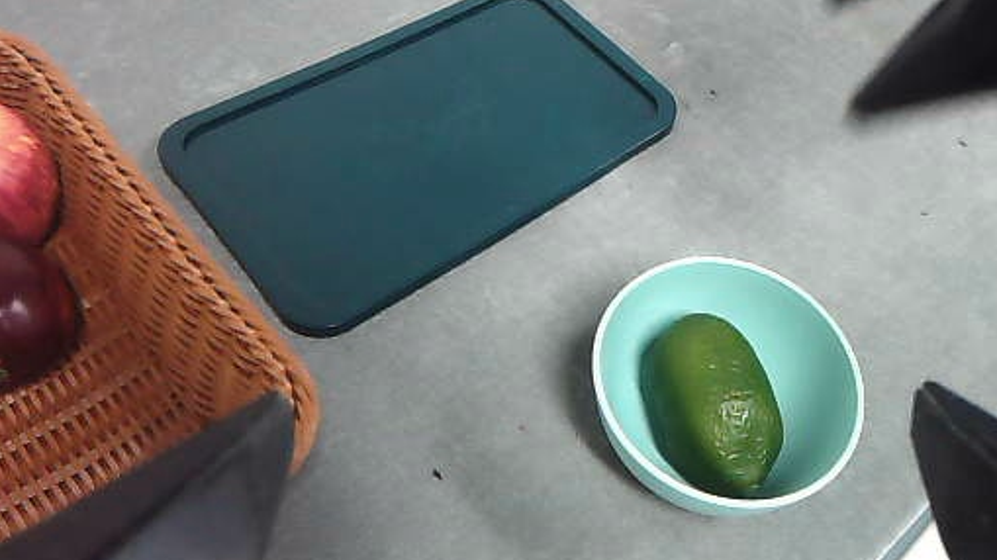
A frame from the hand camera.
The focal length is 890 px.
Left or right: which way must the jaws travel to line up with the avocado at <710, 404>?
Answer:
right
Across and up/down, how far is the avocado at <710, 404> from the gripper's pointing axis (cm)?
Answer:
4.4 to the right; 14.9 down
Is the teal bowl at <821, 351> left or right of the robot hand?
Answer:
right
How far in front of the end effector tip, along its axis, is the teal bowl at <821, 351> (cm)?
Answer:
26.0
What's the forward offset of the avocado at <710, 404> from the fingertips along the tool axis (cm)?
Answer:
22.7
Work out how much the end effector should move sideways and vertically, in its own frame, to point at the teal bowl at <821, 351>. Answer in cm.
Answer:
10.0 to the right; 14.2 down
